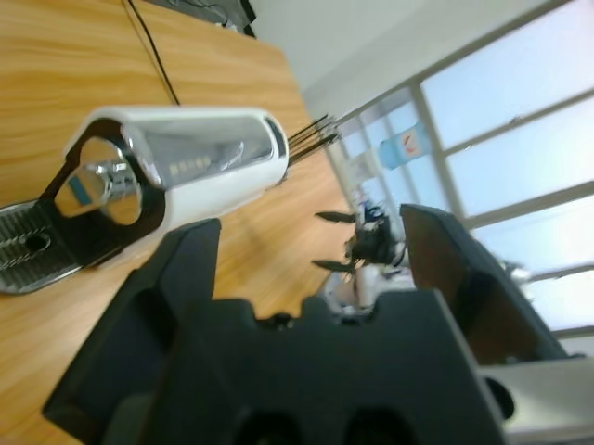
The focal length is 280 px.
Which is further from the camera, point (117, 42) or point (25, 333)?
point (117, 42)

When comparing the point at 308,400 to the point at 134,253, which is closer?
the point at 308,400

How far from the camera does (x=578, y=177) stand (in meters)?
1.973

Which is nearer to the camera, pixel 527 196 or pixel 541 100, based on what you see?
pixel 541 100

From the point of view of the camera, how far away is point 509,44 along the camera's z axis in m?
1.848

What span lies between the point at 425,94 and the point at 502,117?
0.585 m

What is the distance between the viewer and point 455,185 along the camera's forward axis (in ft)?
7.683

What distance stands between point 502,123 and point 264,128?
2430mm

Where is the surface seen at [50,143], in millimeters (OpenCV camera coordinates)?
(-303, -117, 325)

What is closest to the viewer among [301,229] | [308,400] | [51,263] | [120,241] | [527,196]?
[308,400]

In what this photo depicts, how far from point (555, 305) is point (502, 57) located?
2.079 m

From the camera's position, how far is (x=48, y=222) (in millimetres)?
283

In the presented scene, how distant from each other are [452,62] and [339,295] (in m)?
2.206

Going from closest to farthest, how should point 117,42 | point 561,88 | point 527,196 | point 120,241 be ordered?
point 120,241
point 117,42
point 561,88
point 527,196

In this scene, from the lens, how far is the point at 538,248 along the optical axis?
226.0cm

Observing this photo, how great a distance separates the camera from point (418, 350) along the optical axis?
47 mm

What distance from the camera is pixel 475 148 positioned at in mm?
2178

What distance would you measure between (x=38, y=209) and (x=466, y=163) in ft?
8.540

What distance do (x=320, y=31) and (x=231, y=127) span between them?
92.17 inches

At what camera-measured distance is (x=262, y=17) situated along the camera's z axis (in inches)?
86.34

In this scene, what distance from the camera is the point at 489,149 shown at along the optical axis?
2142 mm

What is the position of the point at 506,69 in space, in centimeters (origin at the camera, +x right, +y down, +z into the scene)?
(143.0, -120.6, 190.7)

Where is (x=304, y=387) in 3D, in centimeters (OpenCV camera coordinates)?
(0.0, 2.3, 4.4)
